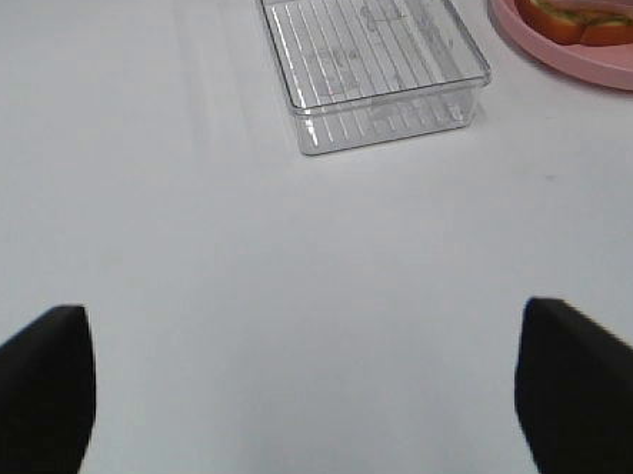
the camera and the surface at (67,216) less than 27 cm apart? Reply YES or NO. NO
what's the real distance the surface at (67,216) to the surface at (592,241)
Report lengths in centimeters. I'd say 32.3 cm.
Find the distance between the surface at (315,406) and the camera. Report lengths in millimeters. Close to 373 mm.
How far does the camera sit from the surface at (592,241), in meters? About 0.430 m.
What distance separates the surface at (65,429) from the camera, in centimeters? It's roughly 10.9 cm from the lens.
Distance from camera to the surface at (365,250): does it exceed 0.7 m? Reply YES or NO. NO
